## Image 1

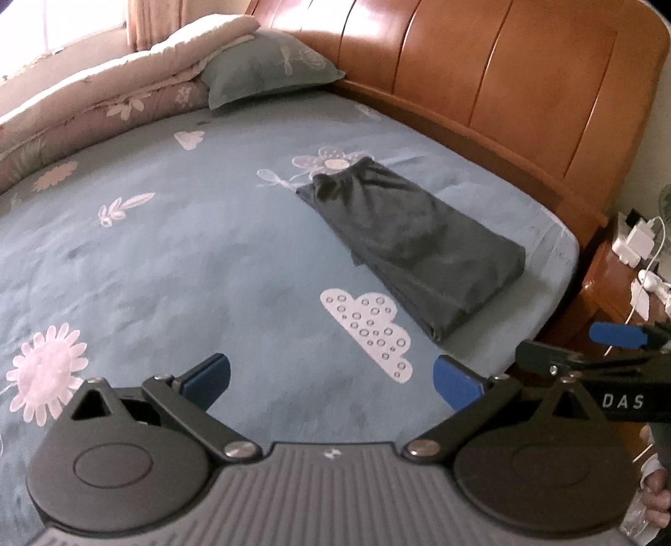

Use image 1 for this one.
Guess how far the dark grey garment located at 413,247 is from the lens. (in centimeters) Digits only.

37.4

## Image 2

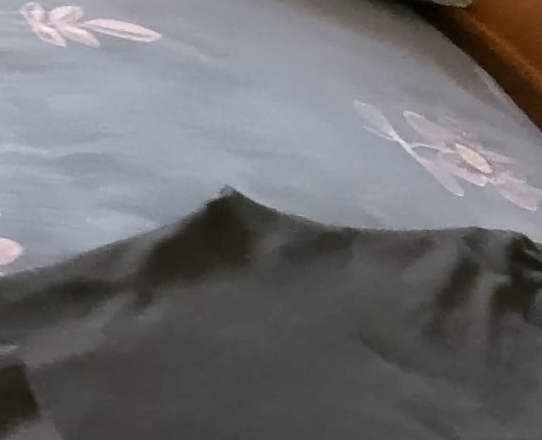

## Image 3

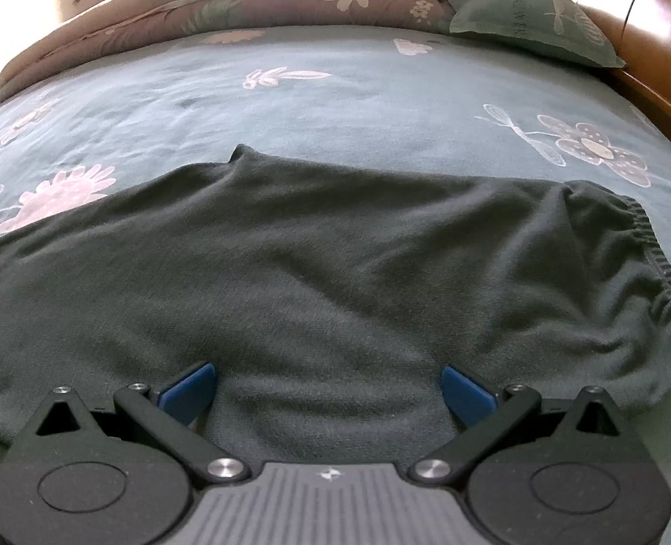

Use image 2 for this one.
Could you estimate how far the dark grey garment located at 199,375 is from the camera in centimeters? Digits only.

24.5

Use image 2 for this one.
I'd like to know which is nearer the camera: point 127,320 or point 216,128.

point 127,320

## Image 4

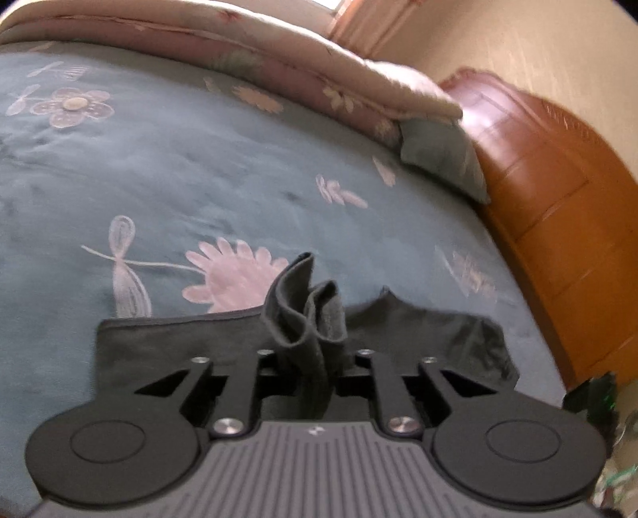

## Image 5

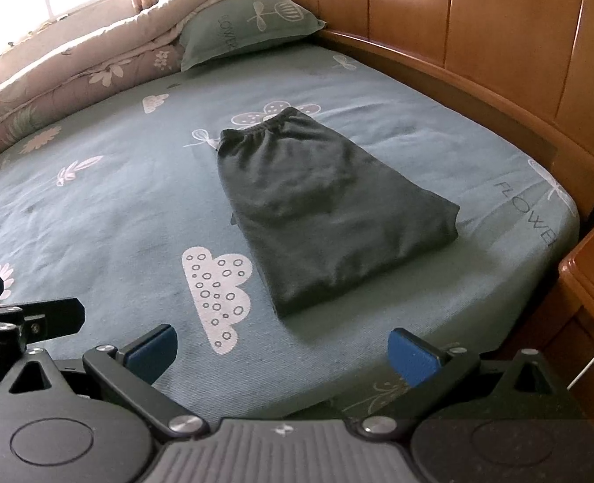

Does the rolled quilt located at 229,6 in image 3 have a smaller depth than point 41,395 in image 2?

No.

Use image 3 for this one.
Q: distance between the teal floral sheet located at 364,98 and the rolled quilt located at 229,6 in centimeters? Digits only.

66.3

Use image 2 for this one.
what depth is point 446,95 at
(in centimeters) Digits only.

77.1

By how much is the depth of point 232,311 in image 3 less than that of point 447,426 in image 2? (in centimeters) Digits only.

14.6

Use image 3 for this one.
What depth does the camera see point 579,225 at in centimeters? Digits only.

18.2

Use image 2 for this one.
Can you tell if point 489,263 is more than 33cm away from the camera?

Yes.

